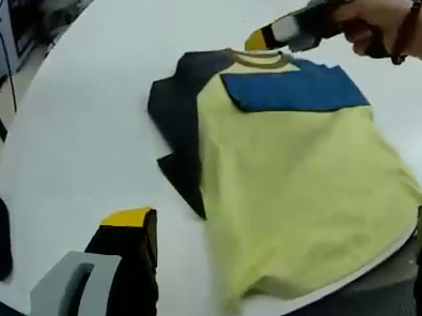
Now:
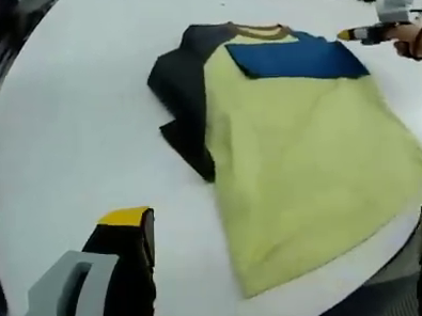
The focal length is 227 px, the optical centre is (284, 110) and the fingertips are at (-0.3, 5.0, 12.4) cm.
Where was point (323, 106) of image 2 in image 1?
[316, 140]
